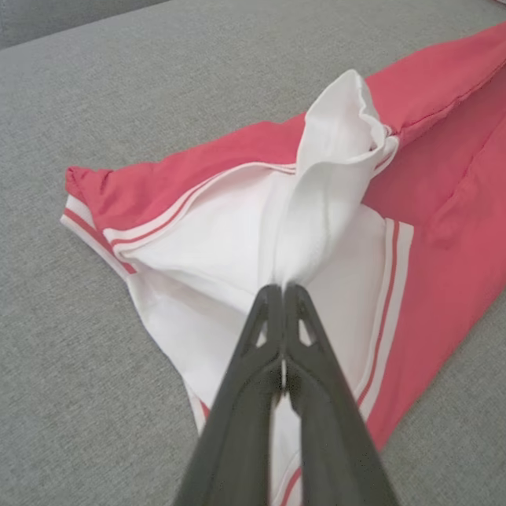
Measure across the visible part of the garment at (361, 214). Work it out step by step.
Physical size ≈ 14.6 cm
Endpoints: (320, 95), (422, 390)
Apparent size = √((422 − 320)² + (390 − 95)²) = 312 px
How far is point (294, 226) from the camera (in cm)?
12.0
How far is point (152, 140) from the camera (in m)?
0.238
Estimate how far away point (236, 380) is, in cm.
7.3
